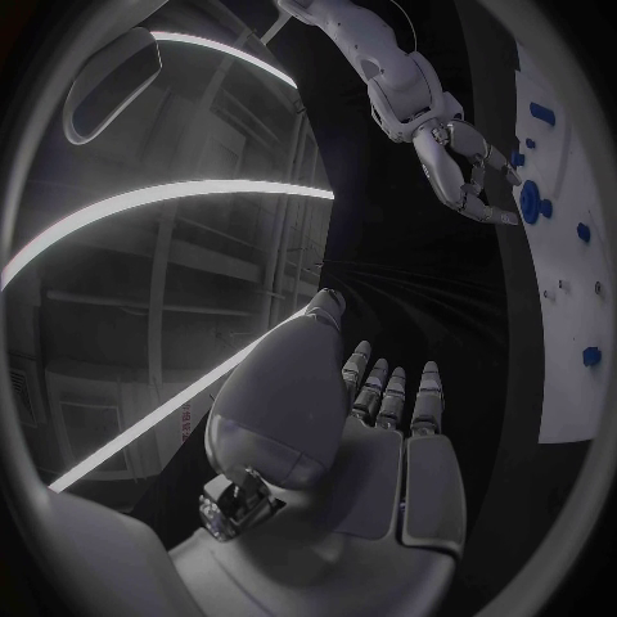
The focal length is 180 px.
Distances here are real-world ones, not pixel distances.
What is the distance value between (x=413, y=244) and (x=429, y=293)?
1.076 feet

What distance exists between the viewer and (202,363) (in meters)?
2.32

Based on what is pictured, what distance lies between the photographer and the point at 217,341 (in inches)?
95.39

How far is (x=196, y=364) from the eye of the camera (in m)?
2.25

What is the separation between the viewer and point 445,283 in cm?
92.5

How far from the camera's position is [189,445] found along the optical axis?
0.68 metres

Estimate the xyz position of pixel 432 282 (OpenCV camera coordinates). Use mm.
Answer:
(797, -136, 981)

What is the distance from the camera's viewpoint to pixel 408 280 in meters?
1.09

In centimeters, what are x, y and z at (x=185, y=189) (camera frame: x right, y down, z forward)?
(-98.6, -74.5, 104.5)

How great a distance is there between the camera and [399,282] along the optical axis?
1122 millimetres

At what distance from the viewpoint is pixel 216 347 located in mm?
2455

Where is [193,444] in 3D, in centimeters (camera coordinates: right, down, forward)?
(-61.4, 56.9, 68.4)

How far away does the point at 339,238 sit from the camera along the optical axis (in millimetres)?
1628
